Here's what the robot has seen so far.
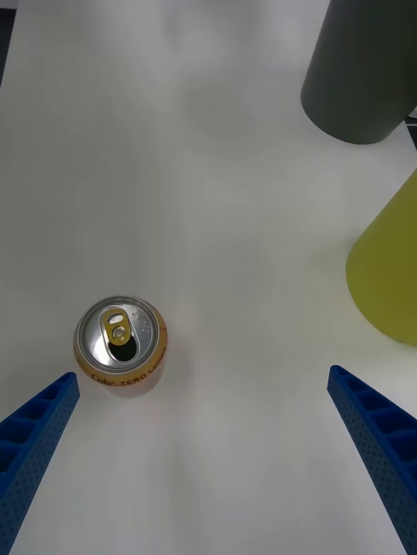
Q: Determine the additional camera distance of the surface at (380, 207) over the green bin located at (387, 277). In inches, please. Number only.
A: 5.2
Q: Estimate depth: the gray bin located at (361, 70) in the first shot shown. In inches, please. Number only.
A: 16.9
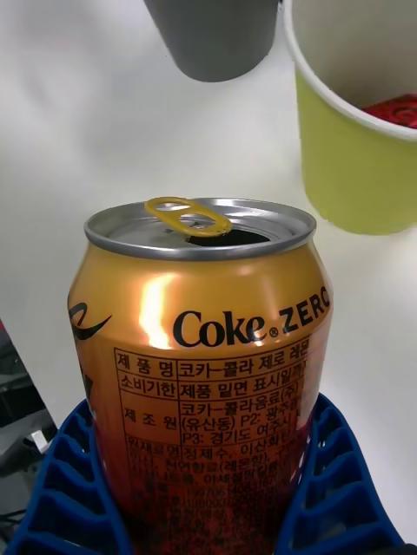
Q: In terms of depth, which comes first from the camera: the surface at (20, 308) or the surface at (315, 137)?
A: surface at (315, 137)
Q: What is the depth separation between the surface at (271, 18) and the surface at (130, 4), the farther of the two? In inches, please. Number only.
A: 5.5
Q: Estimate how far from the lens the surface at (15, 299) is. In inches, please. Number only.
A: 19.8
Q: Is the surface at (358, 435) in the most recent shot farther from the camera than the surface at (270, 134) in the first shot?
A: No
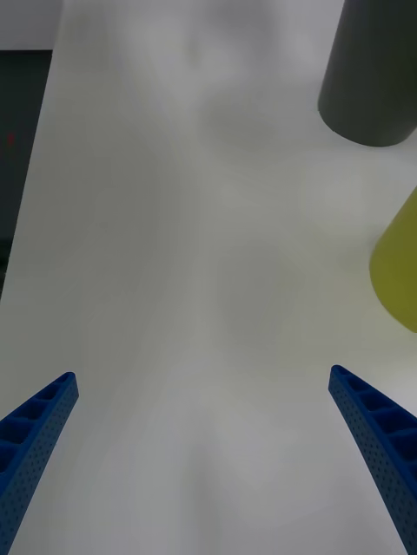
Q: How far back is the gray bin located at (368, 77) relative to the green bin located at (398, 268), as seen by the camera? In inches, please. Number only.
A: 3.2
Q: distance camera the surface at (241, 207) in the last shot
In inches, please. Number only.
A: 18.4
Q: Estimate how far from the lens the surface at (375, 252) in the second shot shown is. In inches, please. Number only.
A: 16.2
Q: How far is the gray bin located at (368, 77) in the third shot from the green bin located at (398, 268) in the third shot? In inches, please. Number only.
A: 10.6
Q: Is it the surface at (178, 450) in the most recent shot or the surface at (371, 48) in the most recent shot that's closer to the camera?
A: surface at (178, 450) in the most recent shot
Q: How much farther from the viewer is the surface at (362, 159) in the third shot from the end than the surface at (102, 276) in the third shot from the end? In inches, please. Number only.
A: 5.6
